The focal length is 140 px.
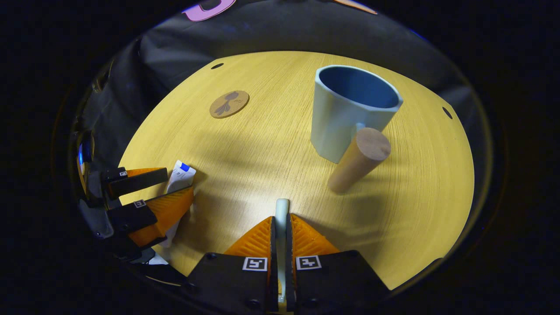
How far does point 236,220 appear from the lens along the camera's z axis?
0.493 ft

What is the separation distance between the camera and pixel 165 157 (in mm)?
213

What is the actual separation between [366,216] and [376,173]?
0.06 m

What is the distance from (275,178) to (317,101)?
108mm

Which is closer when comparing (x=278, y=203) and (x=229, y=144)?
(x=278, y=203)

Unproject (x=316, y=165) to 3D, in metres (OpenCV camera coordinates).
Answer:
(0.044, 0.006, 0.167)

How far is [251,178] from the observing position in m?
0.17

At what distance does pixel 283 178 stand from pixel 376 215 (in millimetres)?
129

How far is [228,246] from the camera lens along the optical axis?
5.36 inches

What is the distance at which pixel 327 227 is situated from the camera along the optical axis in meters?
0.13

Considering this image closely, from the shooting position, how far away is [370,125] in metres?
0.09

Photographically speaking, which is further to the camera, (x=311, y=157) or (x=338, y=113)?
(x=311, y=157)

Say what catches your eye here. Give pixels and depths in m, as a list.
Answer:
- pale blue cup [346, 117]: 0.090 m
- slim white toothbrush [282, 208]: 0.143 m

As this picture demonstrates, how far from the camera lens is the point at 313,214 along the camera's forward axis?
143mm

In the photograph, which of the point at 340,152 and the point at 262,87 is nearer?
the point at 340,152

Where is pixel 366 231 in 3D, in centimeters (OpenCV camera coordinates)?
(10.0, 9.3, 12.1)

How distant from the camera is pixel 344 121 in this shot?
94 mm

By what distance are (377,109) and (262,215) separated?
0.530 feet
